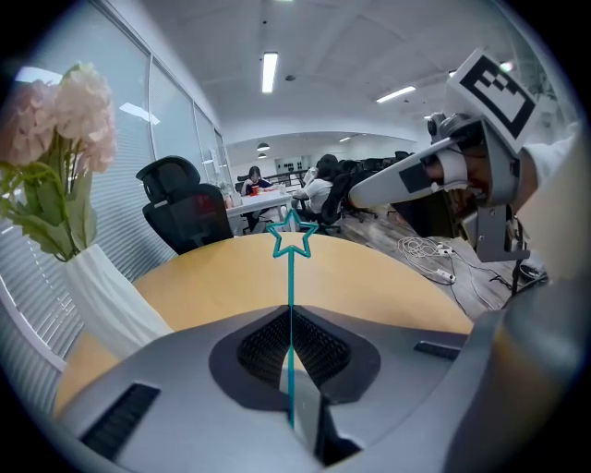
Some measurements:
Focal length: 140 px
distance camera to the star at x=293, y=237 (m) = 0.5
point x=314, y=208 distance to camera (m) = 1.6
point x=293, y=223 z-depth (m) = 1.5
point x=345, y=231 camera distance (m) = 2.2
